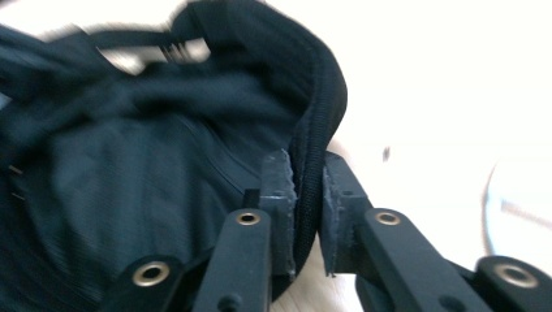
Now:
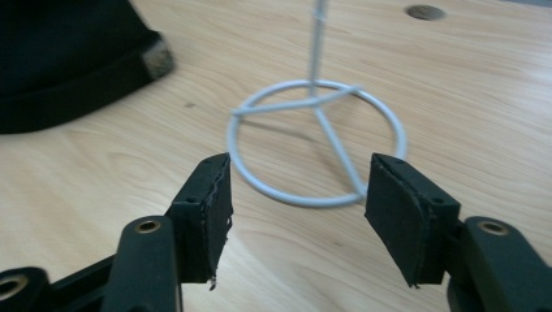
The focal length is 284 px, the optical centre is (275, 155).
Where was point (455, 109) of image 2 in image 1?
out of view
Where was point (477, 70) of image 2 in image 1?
out of view
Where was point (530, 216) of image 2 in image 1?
out of view
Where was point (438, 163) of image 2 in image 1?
out of view
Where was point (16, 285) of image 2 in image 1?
on the gripper
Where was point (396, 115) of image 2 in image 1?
out of view
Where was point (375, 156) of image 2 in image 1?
on the gripper
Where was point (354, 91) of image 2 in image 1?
out of view
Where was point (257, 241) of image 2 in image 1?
out of view
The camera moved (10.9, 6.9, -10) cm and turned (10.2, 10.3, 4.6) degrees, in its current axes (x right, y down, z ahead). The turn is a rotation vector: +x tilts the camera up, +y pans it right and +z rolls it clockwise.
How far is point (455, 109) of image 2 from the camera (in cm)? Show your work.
In image 1: out of view, so can't triangulate
Depth ≈ 23.9 cm
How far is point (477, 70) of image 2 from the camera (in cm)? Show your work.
In image 1: out of view, so can't triangulate
Depth ≈ 27.5 cm
